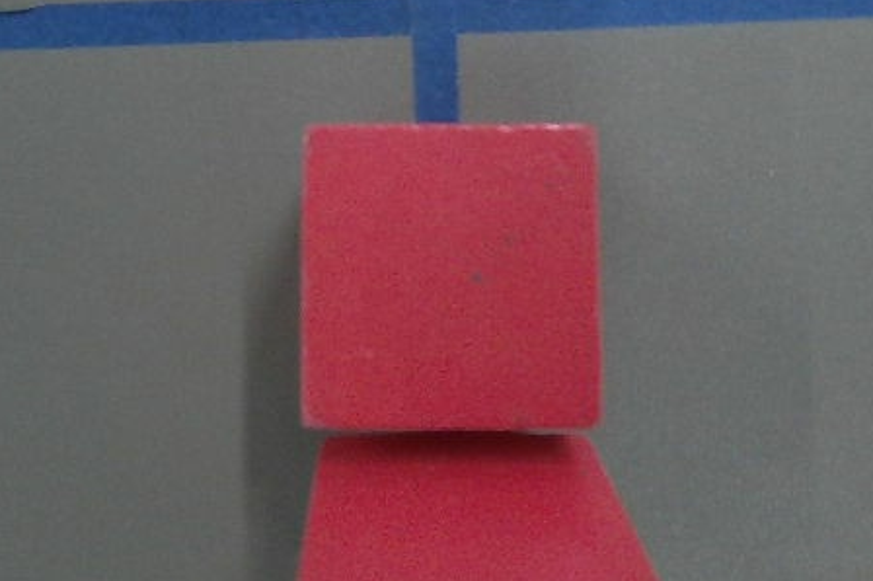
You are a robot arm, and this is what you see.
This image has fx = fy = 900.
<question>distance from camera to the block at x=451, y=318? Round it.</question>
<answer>0.15 m</answer>
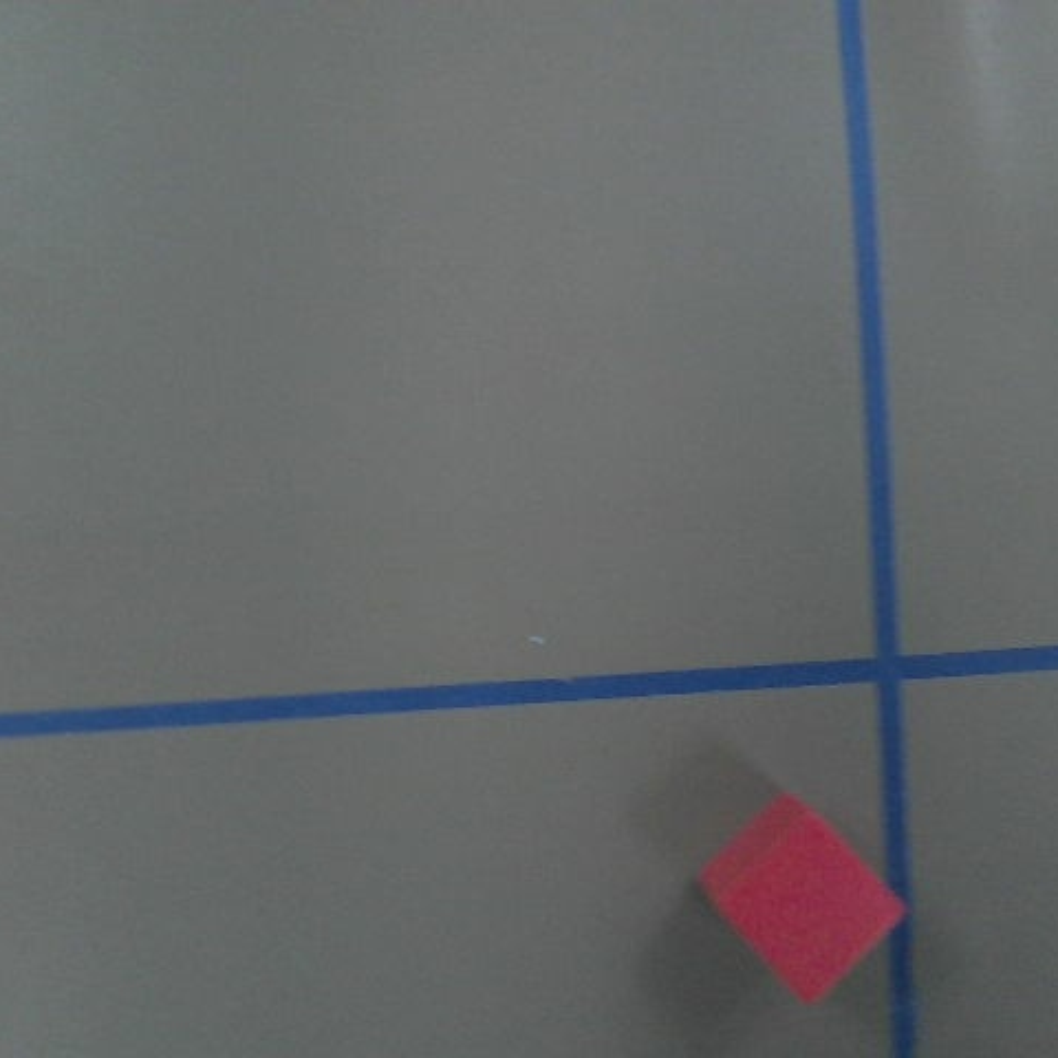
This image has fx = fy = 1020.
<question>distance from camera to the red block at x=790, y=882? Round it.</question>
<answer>0.37 m</answer>
